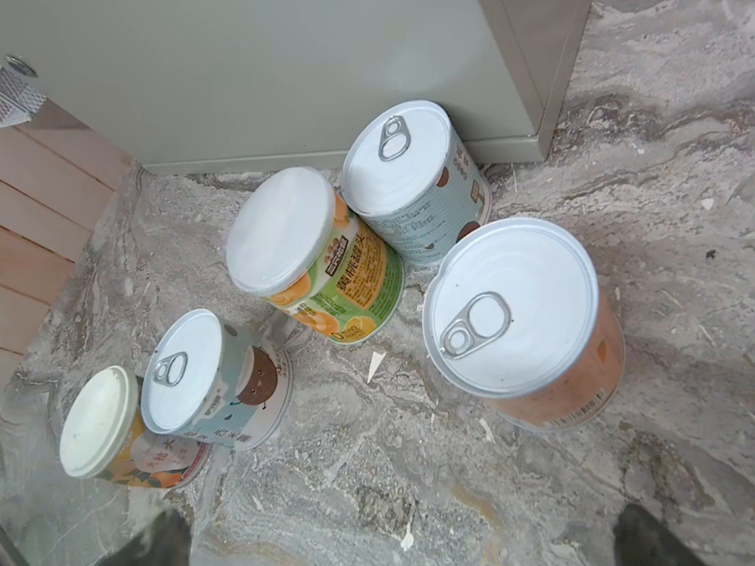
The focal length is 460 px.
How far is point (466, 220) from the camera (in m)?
0.27
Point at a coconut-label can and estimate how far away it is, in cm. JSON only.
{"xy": [416, 189], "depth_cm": 24.9}
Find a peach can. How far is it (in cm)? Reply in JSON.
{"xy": [522, 327], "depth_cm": 18.4}
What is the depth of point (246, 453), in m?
0.32
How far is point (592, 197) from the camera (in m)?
0.26
